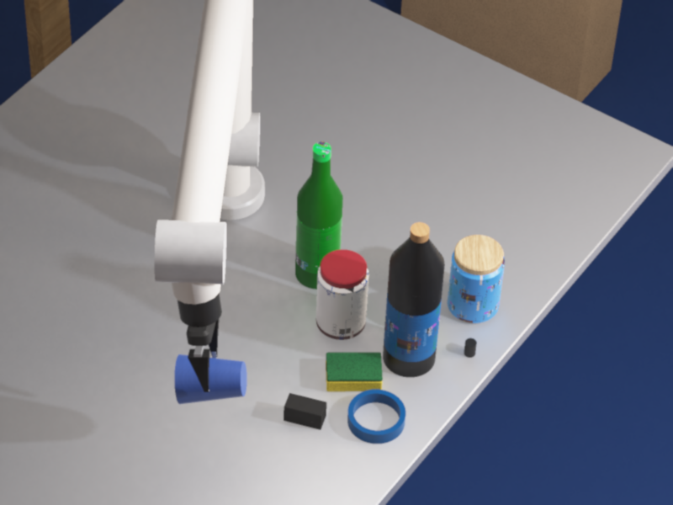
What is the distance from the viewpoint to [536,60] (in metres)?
5.329

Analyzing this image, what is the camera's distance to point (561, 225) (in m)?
3.964

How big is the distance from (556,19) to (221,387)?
200.9cm

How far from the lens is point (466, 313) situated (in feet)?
12.412

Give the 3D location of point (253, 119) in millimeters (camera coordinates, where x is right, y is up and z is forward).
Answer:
(-141, 226, 3851)

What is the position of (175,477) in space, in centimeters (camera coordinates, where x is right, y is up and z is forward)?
(-25.5, -35.6, 356.8)

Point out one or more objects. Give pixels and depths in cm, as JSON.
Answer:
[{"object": "jar", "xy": [341, 295], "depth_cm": 368.0}]

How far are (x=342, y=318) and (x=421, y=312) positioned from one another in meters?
0.175

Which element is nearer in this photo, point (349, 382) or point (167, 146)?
point (349, 382)

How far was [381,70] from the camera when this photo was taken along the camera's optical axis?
4.221 m

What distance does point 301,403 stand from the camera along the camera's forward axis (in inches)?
142.91

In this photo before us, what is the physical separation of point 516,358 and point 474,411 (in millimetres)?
175

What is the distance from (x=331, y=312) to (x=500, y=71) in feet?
2.441

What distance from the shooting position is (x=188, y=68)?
13.803ft

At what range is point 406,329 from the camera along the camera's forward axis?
3633 mm

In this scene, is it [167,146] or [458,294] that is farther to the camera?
[167,146]

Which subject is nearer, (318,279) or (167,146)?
(318,279)

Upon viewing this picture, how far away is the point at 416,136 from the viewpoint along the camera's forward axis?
410.4cm
